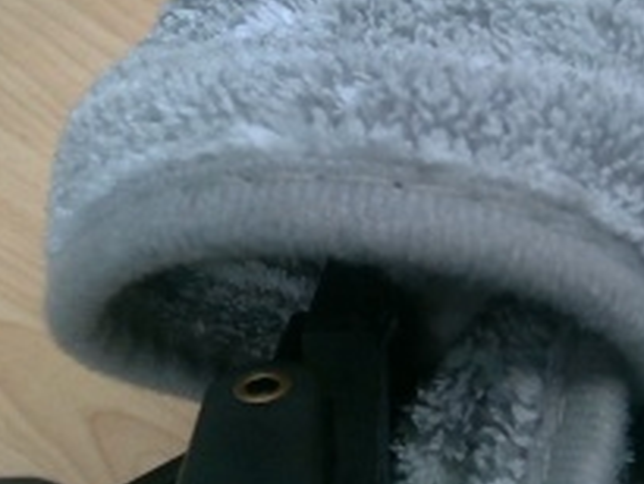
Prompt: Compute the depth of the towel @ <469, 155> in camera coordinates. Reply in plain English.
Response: Its depth is about 2.4 inches.

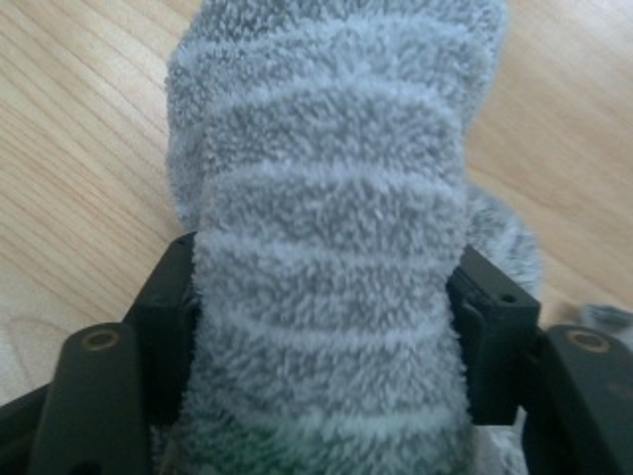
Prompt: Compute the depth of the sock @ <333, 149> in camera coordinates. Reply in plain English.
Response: Its depth is about 2.8 inches.

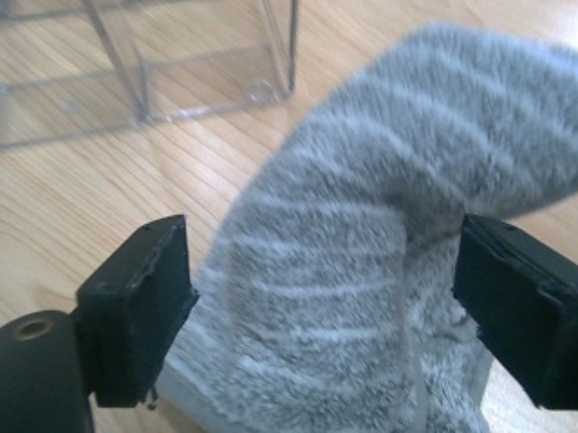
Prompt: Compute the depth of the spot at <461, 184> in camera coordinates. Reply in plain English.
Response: Its depth is about 4.6 inches.

